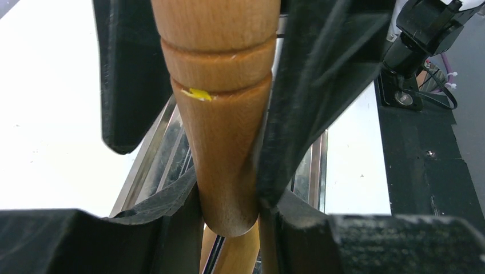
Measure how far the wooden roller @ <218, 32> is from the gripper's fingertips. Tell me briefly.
roughly 102 millimetres
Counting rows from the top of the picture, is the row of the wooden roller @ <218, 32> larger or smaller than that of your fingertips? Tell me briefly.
The row number is smaller for the wooden roller @ <218, 32>.
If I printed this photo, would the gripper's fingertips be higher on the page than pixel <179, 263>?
yes
